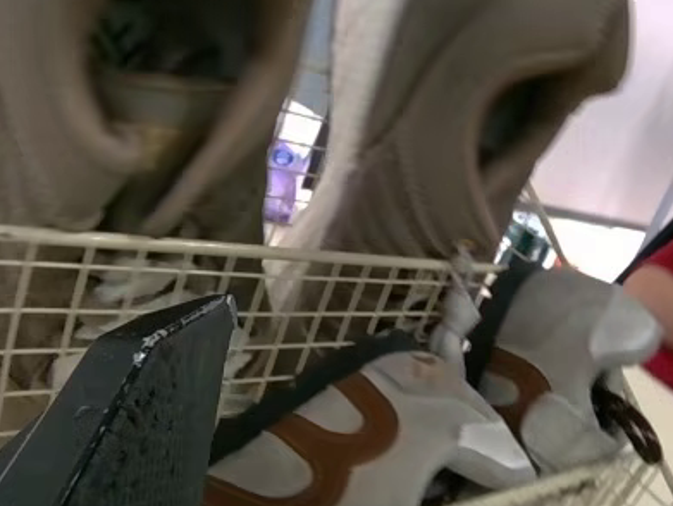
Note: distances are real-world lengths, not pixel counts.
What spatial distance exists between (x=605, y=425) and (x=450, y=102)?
0.123 m

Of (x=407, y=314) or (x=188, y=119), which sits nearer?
(x=188, y=119)

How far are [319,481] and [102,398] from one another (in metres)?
0.134

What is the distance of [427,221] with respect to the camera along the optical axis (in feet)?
0.750

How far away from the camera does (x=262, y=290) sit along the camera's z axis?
22.2 cm

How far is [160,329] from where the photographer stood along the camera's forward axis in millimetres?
80

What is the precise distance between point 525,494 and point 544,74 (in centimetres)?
13.2

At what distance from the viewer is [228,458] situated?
0.193 metres

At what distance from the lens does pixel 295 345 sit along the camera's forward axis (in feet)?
0.754

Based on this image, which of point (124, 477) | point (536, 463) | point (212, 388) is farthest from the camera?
point (536, 463)

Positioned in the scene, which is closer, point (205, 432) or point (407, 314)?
point (205, 432)

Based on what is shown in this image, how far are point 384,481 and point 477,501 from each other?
30 mm

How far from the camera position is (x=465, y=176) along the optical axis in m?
0.221

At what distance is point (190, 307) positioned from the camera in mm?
94

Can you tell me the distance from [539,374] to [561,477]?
35mm

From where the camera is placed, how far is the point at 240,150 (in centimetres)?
18.9

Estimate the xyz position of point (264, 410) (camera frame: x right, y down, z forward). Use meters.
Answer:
(-0.021, 0.046, 0.202)

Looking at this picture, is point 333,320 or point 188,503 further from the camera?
point 333,320

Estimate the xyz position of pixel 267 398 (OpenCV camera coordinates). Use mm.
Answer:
(-20, 43, 205)

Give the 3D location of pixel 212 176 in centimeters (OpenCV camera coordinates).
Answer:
(-3.2, -2.0, 18.5)

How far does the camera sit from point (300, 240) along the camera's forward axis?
0.240 metres

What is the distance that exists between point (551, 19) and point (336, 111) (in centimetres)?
7.6

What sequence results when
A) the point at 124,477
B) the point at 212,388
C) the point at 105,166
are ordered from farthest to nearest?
the point at 105,166, the point at 212,388, the point at 124,477
